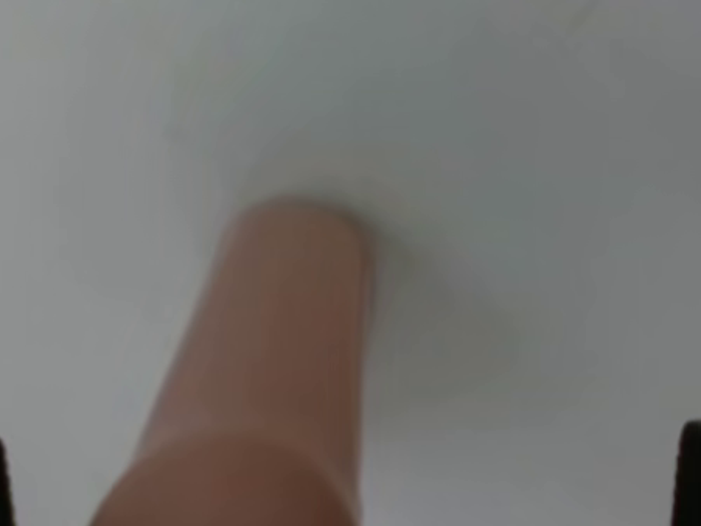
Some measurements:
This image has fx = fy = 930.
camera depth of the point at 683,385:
204mm
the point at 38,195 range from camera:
189mm
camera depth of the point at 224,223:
191mm
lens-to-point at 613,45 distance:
180mm
